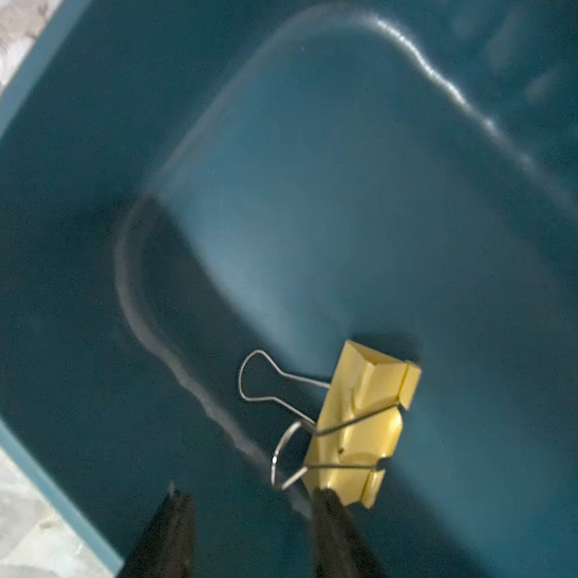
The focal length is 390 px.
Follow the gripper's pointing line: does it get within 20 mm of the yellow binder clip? no
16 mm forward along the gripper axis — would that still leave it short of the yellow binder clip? yes
